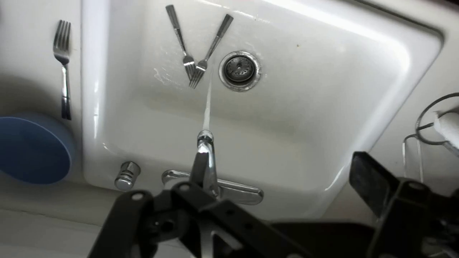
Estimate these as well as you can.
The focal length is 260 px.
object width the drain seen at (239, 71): 4.4 inches.
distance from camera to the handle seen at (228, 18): 24.9 inches.
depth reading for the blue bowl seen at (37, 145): 23.5 inches.
